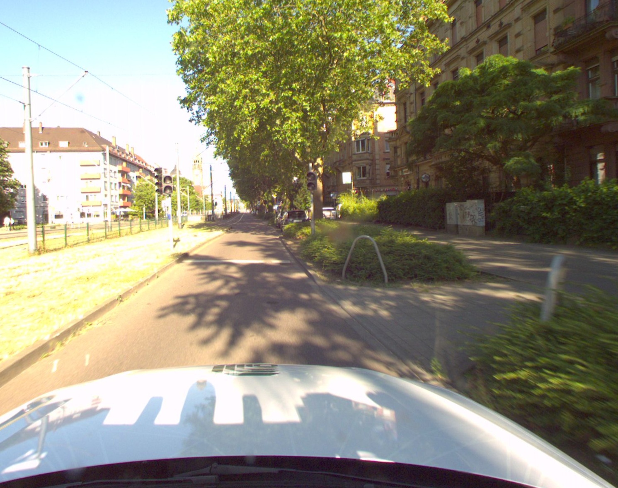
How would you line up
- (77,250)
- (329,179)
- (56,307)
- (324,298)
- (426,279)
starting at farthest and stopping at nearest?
(329,179) → (77,250) → (426,279) → (324,298) → (56,307)

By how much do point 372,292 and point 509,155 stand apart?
38.4 feet

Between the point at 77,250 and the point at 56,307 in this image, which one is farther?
the point at 77,250

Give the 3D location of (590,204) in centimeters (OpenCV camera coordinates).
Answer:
(759, -115, 1266)

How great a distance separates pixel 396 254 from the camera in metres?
9.47

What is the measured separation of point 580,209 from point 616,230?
1028 mm

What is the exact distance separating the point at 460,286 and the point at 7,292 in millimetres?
8480

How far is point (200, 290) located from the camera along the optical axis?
758 centimetres

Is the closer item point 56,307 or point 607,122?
point 56,307

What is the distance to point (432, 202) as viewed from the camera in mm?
21211

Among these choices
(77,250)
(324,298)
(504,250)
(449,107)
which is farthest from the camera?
(449,107)

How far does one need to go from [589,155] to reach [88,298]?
22.2 meters

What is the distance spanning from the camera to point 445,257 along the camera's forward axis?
9022mm

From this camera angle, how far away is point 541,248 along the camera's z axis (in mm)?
12870

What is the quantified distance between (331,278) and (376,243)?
1582 millimetres

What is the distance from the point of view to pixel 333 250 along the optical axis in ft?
32.8

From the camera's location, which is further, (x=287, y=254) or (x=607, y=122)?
(x=607, y=122)

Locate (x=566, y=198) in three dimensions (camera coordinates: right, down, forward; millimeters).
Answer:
(7411, -1410, 13396)

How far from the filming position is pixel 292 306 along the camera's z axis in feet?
21.1

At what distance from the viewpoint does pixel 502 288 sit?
305 inches

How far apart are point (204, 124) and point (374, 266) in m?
13.4

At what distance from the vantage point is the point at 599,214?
12.6 m

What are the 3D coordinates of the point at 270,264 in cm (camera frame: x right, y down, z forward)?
(-114, 55, 1123)
